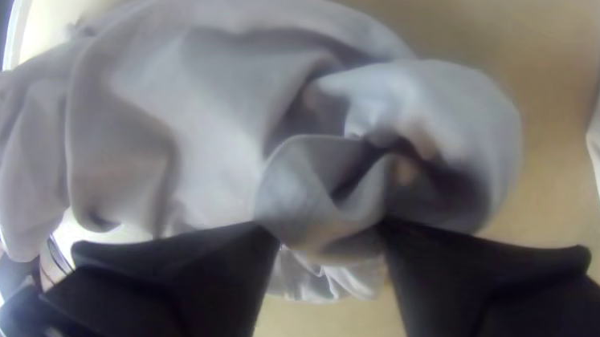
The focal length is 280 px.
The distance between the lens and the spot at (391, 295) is 7 inches.
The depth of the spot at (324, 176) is 4 inches.
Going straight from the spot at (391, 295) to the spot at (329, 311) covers 2 inches.
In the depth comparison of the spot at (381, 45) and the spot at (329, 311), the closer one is the spot at (381, 45).
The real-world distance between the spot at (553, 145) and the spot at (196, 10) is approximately 9 inches.
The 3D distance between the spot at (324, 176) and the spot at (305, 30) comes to 3 inches.
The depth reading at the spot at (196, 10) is 6 inches.
